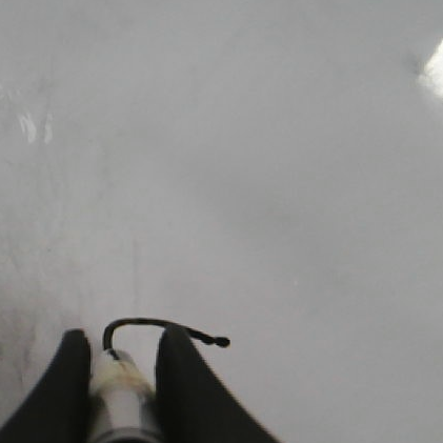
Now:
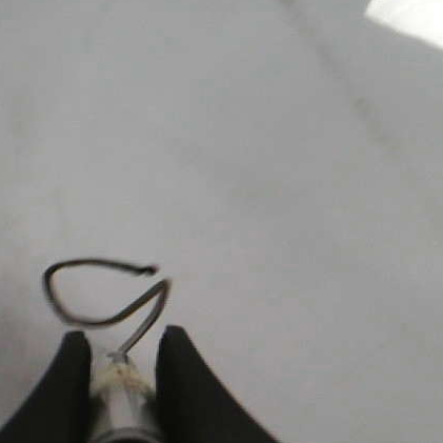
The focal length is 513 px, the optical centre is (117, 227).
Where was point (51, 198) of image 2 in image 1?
[128, 247]
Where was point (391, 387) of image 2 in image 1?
out of view
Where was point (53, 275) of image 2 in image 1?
[116, 330]
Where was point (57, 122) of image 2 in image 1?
[146, 170]
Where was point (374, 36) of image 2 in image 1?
out of view
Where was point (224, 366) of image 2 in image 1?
out of view
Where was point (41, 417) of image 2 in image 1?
on the gripper
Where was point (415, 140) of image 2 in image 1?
out of view
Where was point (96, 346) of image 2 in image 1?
on the gripper
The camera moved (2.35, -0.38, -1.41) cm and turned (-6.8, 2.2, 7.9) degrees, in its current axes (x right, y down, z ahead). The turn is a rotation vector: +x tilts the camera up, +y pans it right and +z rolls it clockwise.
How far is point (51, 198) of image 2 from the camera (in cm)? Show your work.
In image 1: (128, 247)
Lens distortion: small
Corrected for the turn = (128, 247) rotated by (6.8, -2.2, -7.9) degrees = (107, 186)
Shift in x = 107 - 51 = 56 px
Pixels from centre = 107 - 117 = -10 px
Depth = (focal length * move right - pixels from centre * move ahead) / shift = (513 * 2.35 - (-10) * (-1.41)) / 56 = (1205.55 - 14.1) / 56 = 1191.45 / 56 = 21.3 cm
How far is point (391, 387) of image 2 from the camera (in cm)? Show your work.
In image 1: out of view, so can't triangulate
Depth by eye ~ 17.4 cm
